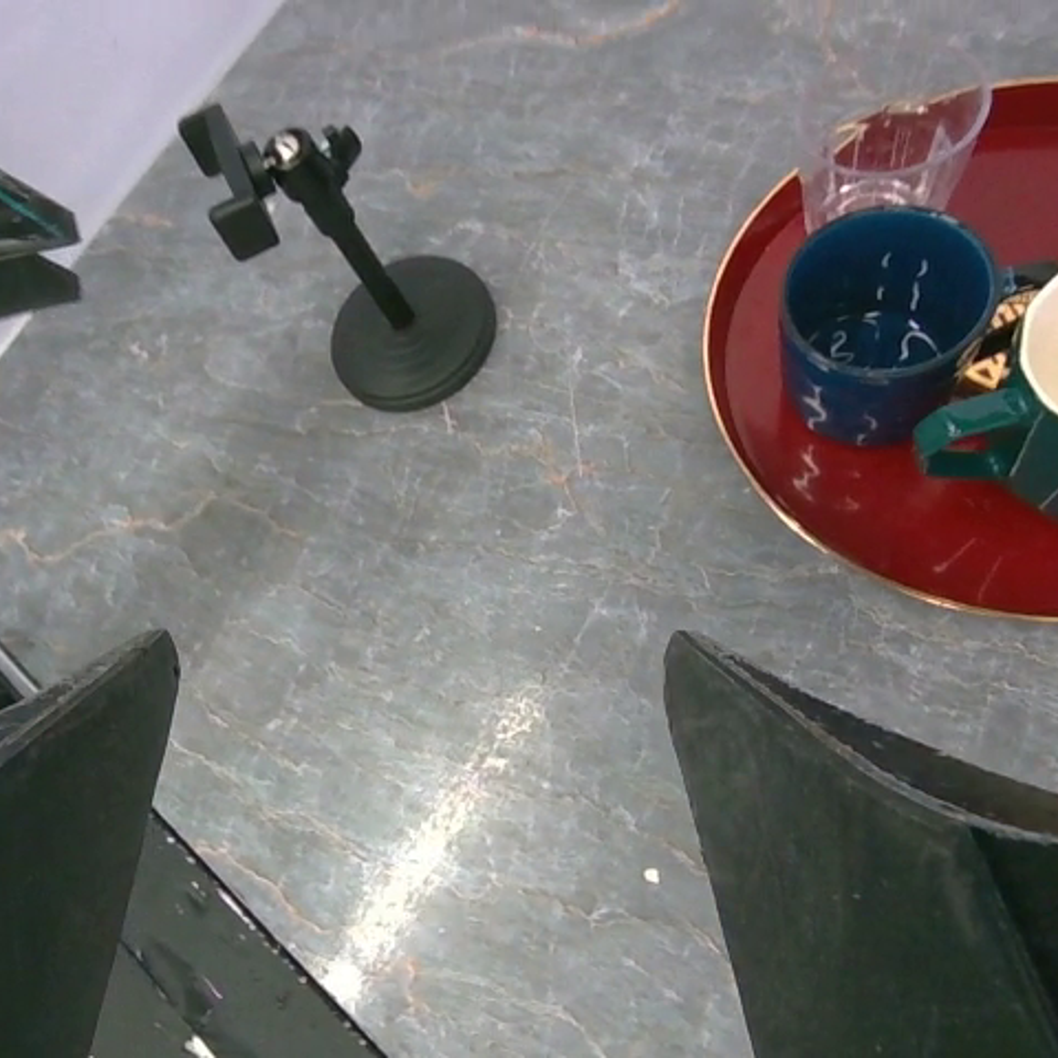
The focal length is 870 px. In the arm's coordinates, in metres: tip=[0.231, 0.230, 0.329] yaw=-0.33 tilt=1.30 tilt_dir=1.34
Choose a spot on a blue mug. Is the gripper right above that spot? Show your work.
Blue mug: pixel (891, 292)
Spot straight below the gripper: (645, 814)
Offset right in the picture ≈ 0.152 m
Offset up in the picture ≈ 0.233 m
Picture right, in the arm's axes = (cos(yaw), sin(yaw)) = (cos(-0.33), sin(-0.33)) = (0.946, -0.324)
Picture up, in the arm's axes = (-sin(yaw), cos(yaw)) = (0.324, 0.946)
Move = offset right × picture right + offset up × picture up = 0.152 × (0.946, -0.324) + 0.233 × (0.324, 0.946) = (0.219, 0.171) m
New position = tip + move = (0.231, 0.230) + (0.219, 0.171) = (0.450, 0.401) m
Length of the move = √(0.219² + 0.171²) = 0.278 m
Lined up (within 0.02 m)? 0.278 ≥ 0.02, so no
